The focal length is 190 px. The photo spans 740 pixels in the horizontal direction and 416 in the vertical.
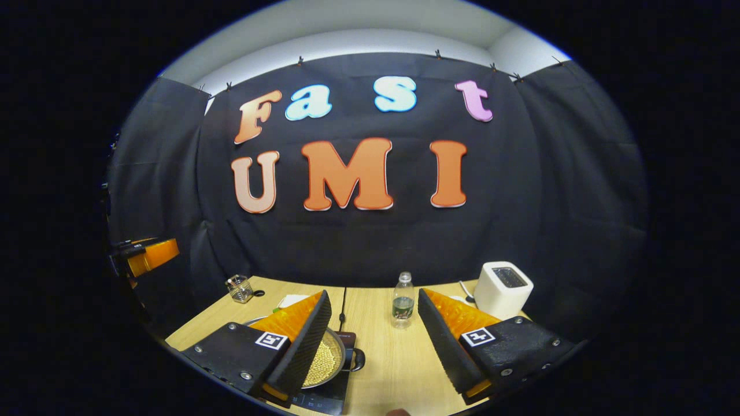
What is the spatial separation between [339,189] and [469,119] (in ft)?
2.296

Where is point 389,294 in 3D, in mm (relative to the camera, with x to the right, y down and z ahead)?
(75, 360, 650)

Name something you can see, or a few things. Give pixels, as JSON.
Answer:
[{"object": "glossy black cooktop", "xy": [324, 396]}]

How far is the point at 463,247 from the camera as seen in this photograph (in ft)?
2.427

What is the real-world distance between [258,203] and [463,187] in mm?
891

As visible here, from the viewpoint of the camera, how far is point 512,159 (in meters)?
0.658

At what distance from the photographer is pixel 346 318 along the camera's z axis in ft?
1.681

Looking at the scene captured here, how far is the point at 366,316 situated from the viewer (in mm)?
517

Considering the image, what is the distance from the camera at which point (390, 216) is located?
2.446 feet

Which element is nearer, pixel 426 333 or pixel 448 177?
pixel 426 333

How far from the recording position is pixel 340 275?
77.3 cm

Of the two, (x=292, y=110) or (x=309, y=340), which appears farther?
(x=292, y=110)

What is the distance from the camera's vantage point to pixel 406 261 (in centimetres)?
76.4

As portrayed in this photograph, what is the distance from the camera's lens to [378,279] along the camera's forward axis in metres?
0.779

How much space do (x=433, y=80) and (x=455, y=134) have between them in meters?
0.366

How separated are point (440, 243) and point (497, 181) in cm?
42.3

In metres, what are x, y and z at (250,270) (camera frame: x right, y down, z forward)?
(-0.647, 0.352, 0.796)

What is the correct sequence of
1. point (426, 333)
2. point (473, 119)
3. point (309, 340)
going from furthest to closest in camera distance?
point (473, 119) → point (426, 333) → point (309, 340)
